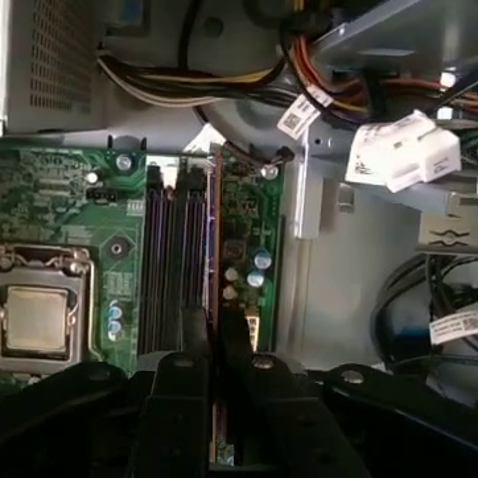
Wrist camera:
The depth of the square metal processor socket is 26.2 cm.
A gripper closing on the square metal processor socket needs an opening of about 3.0 cm.
